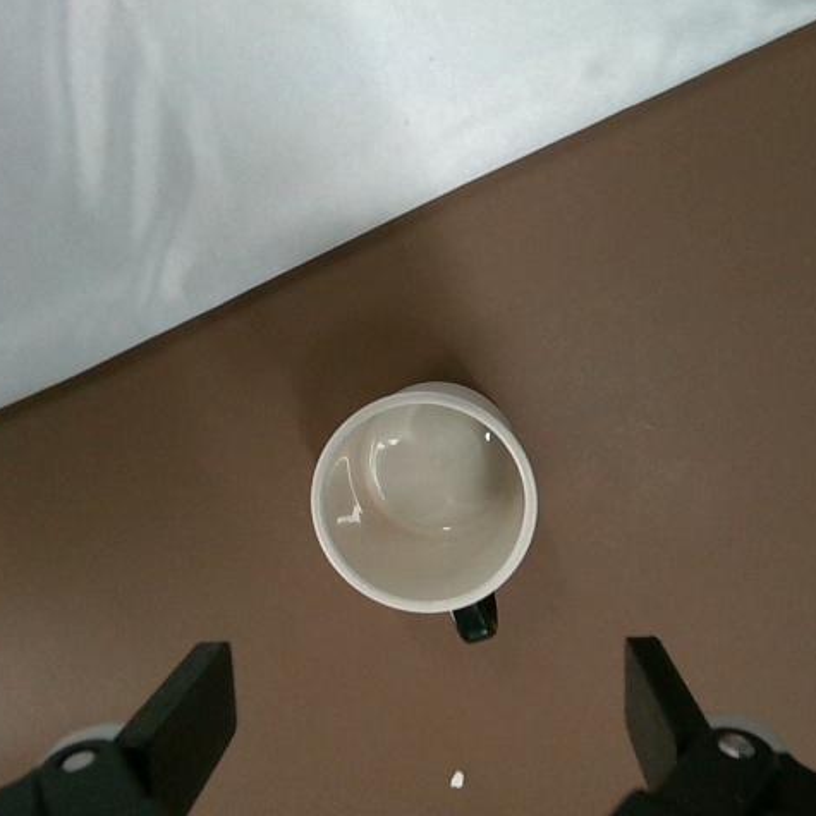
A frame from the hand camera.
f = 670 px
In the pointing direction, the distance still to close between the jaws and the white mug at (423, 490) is 194 mm.
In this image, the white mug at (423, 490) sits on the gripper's left.
